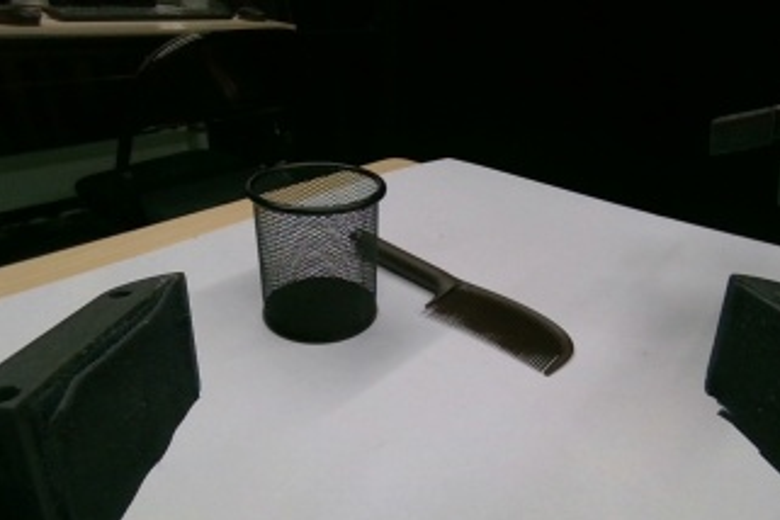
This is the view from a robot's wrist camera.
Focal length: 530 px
Whats the length of the cup
Round it. Use a full sentence.
Answer: The estimate for the length of the cup is 5 inches.
What's the camera depth reading for the cup? Round it. Use a full sentence.
Answer: In this image, the depth of the cup is roughly 13 inches.
How wide is the cup, for grasping purposes? Round it. Use a full sentence.
Answer: A gripper closing on the cup needs an opening of about 3 inches.
